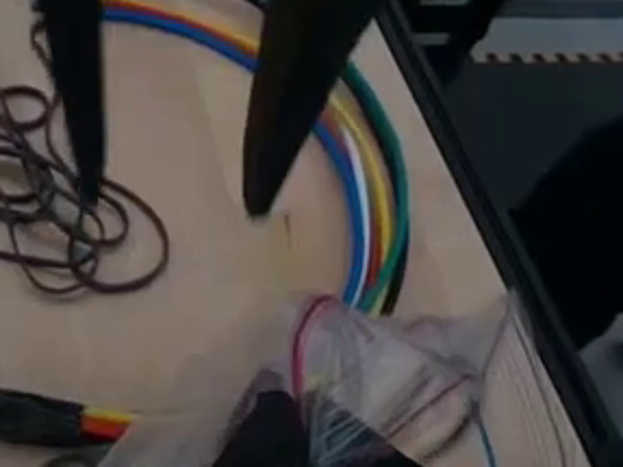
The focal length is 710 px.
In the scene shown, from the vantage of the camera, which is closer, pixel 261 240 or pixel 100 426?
pixel 100 426

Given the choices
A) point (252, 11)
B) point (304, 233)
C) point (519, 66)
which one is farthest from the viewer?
point (519, 66)

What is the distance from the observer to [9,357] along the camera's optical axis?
9.70 inches

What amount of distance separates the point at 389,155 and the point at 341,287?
84 mm

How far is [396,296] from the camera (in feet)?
1.02

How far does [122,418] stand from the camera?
23.6 centimetres

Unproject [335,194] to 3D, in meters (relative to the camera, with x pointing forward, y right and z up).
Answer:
(0.339, 0.011, 0.018)

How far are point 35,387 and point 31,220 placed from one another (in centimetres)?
7.4

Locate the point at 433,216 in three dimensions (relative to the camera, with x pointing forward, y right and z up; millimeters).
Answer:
(350, 58, 8)

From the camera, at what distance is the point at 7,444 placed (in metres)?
0.23

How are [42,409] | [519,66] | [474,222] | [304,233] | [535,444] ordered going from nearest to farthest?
[42,409]
[535,444]
[304,233]
[474,222]
[519,66]

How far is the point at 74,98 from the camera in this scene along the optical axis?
140 millimetres

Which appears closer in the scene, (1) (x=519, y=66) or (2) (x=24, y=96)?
(2) (x=24, y=96)

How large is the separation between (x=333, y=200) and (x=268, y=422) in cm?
24.9

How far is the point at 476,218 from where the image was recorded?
0.36 metres

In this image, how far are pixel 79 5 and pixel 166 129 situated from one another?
0.20 m

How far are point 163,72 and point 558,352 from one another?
0.756 feet

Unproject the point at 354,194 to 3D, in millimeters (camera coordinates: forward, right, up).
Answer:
(335, 19, 18)

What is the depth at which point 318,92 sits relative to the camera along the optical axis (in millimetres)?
154

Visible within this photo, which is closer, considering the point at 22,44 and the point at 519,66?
the point at 22,44

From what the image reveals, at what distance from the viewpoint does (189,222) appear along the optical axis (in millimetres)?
305

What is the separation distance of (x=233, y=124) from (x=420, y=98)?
0.366 ft

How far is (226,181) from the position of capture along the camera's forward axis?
325mm
